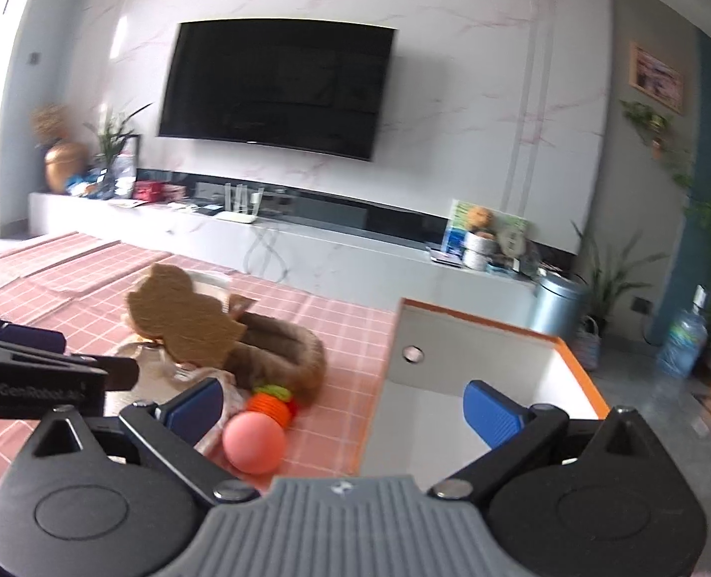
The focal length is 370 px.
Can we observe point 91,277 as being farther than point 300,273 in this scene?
No

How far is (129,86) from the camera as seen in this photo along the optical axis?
1721mm

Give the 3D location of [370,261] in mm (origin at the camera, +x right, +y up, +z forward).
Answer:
(67, 120, 1638)

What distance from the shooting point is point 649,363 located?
5.706 ft

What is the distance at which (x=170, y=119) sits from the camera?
1675mm

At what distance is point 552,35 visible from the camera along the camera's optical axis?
55.75 inches

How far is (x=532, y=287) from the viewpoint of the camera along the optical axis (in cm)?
159.7

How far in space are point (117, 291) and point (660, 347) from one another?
9.046ft

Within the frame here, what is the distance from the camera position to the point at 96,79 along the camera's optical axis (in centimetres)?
171.4

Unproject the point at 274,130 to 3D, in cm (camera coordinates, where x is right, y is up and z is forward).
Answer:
(-38.4, 76.0, 165.0)

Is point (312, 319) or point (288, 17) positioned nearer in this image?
point (312, 319)

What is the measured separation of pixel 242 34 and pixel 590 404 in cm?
201.0

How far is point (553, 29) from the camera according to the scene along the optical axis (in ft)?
4.604

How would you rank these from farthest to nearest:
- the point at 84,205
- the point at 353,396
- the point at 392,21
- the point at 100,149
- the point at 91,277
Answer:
the point at 100,149
the point at 84,205
the point at 392,21
the point at 91,277
the point at 353,396

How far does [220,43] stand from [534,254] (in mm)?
1945

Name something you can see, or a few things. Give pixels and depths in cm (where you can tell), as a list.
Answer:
- brown braided ring [291, 352]
- orange knitted carrot [271, 404]: 31.9 cm
- pink ball [253, 442]: 26.5 cm
- brown duck-shaped sponge [183, 317]: 32.5 cm
- empty orange box [481, 352]: 42.5 cm

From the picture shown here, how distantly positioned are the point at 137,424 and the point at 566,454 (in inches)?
4.63

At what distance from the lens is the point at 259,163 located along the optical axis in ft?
5.934
